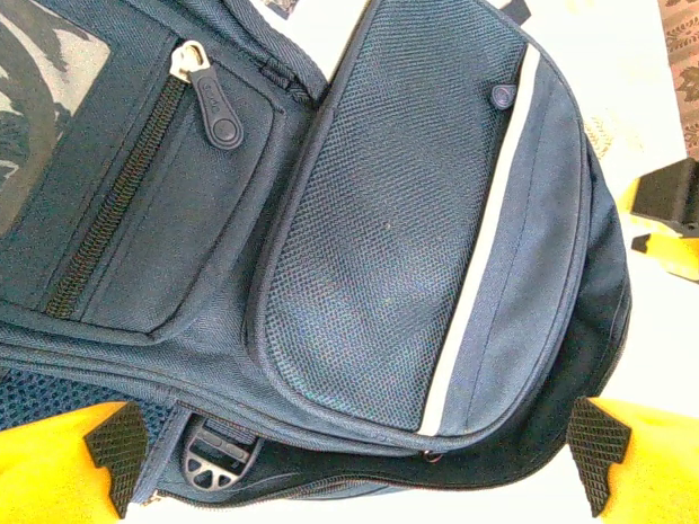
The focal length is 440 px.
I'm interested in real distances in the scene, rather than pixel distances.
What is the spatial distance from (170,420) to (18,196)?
100 mm

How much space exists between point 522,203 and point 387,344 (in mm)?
113

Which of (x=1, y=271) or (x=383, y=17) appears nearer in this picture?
(x=1, y=271)

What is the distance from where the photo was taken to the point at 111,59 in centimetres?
15.2

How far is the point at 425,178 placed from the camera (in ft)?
0.691

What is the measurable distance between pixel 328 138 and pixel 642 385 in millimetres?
448

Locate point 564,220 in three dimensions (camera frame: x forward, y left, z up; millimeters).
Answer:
(249, -123, 24)

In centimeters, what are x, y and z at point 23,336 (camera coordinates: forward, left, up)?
(14.5, 10.9, -2.5)

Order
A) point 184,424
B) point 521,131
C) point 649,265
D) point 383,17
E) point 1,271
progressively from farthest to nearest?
1. point 649,265
2. point 521,131
3. point 383,17
4. point 184,424
5. point 1,271

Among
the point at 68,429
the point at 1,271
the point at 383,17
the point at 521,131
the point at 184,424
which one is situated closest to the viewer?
the point at 68,429

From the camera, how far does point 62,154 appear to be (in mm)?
146

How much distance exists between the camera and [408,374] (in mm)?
203

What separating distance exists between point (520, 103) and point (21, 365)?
10.26 inches

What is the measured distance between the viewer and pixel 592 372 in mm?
248

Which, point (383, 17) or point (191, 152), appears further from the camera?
point (383, 17)

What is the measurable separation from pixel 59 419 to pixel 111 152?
100mm

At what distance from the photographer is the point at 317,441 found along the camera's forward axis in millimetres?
194

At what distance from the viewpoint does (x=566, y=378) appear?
25.6 centimetres

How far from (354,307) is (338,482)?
0.081 m

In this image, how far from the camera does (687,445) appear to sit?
68mm

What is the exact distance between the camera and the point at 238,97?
167 millimetres

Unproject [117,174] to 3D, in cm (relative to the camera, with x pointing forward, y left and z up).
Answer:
(15.2, 8.1, 3.1)

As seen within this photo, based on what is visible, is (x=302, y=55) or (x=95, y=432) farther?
(x=302, y=55)
